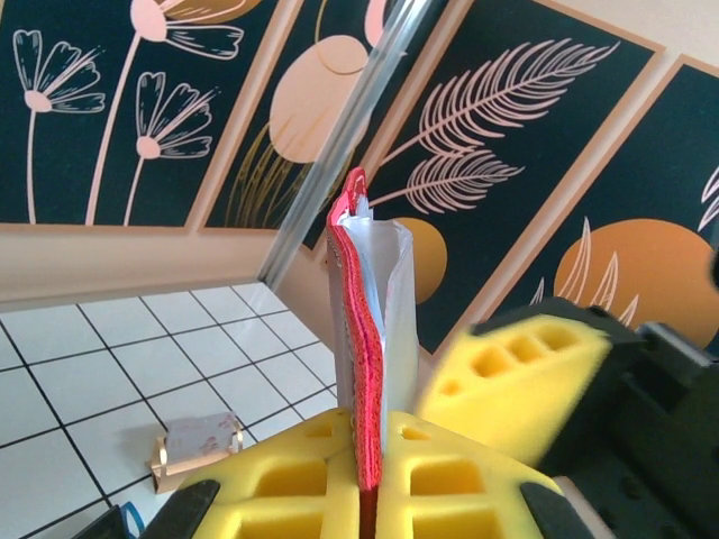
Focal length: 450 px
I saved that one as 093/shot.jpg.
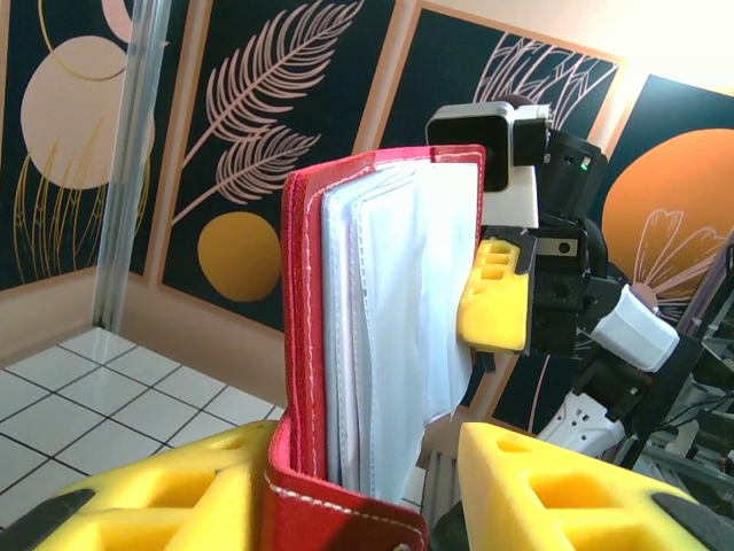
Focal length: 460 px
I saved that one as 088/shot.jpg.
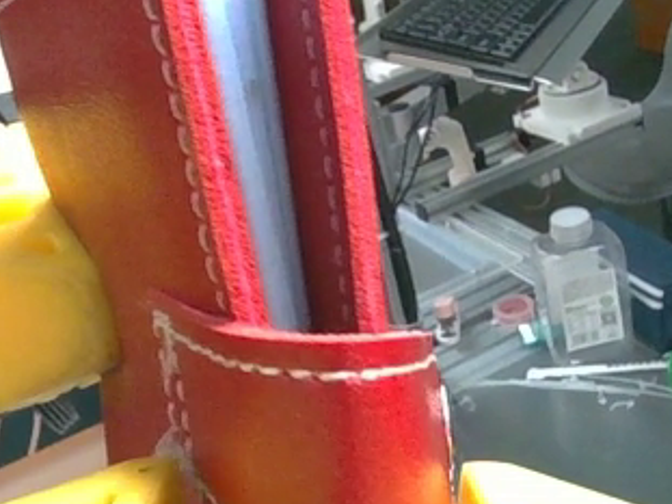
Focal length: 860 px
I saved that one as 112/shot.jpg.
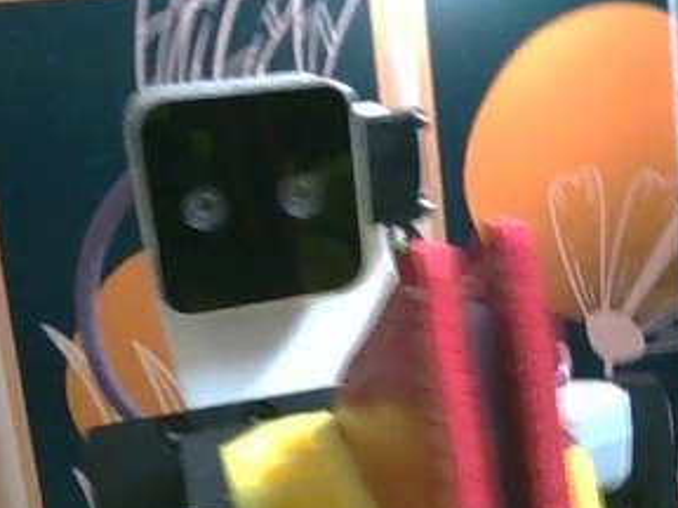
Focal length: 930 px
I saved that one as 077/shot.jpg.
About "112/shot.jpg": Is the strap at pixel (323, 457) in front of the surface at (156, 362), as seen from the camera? yes
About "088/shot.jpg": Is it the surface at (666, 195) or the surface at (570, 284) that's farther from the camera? the surface at (666, 195)
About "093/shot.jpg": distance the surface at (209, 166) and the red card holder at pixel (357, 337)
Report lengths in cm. approx. 73.8 cm
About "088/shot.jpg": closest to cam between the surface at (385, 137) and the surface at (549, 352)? the surface at (549, 352)
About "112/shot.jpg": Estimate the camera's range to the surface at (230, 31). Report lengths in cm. approx. 8.5 cm
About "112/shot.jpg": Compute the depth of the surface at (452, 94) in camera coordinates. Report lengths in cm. approx. 88.6 cm
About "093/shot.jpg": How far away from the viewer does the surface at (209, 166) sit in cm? approx. 73.9 cm
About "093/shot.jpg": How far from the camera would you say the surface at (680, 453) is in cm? approx. 13.2 cm
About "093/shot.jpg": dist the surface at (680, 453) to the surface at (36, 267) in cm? approx. 73.9 cm
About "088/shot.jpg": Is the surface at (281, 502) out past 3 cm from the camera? yes
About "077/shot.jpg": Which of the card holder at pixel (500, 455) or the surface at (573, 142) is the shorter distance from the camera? the card holder at pixel (500, 455)
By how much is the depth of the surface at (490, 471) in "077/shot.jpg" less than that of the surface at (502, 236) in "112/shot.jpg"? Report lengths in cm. 112.5 cm
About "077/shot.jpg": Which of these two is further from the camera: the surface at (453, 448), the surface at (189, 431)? the surface at (189, 431)
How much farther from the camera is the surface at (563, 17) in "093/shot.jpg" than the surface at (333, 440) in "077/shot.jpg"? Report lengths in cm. 56.1 cm
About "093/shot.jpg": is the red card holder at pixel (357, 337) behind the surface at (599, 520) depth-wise no
